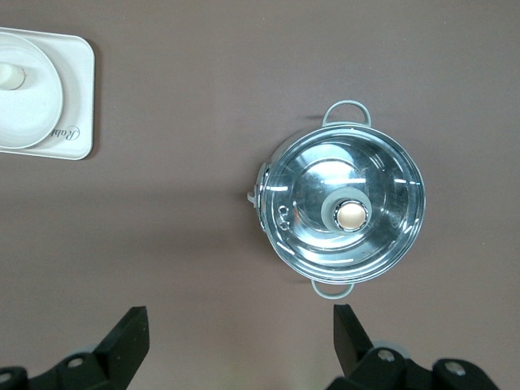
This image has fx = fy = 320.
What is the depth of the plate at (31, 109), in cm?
57.1
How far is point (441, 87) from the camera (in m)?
0.558
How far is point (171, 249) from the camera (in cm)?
62.0
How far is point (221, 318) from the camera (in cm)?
64.1
